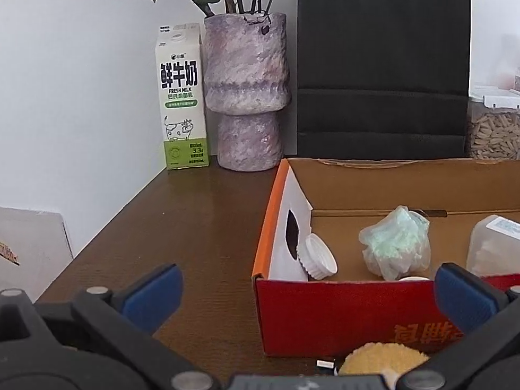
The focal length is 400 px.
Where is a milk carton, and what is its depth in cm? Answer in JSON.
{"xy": [178, 44], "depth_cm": 57.6}
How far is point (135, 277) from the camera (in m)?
0.348
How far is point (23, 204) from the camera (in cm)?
81.0
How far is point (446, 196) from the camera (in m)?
0.457
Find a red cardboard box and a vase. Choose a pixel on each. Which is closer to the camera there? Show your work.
Red cardboard box: pixel (349, 310), depth ≈ 23.7 cm
Vase: pixel (246, 70), depth ≈ 55.4 cm
Depths: 23.7 < 55.4
Closer: red cardboard box
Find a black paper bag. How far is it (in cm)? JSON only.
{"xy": [384, 27], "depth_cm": 53.7}
